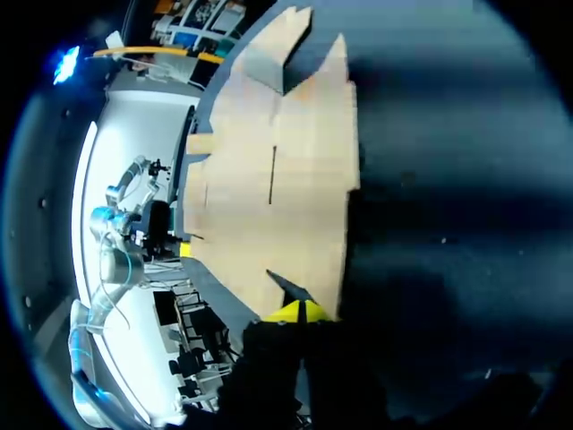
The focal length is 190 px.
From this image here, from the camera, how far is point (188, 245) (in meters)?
0.297

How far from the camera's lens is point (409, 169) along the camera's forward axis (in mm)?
64

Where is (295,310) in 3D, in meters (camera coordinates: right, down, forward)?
(-0.002, 0.042, 0.092)

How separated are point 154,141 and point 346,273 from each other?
3.605m

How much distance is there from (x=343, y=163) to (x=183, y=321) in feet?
5.923

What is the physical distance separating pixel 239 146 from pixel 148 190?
2136mm

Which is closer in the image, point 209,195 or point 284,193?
point 284,193

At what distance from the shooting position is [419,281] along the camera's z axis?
61 mm

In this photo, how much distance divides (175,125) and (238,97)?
3509 mm

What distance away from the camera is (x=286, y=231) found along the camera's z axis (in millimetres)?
116

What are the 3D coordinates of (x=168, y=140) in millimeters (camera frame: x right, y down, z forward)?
(-2269, -1555, 2390)

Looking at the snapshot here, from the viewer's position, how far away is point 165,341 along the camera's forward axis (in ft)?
7.690

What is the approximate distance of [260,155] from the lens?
149 millimetres

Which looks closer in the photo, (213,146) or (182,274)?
(213,146)

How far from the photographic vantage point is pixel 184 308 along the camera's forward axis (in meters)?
2.006

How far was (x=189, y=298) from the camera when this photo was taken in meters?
2.019

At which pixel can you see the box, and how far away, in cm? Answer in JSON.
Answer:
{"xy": [278, 188], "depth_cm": 12.3}

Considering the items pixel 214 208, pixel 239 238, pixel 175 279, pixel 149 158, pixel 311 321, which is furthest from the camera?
pixel 149 158
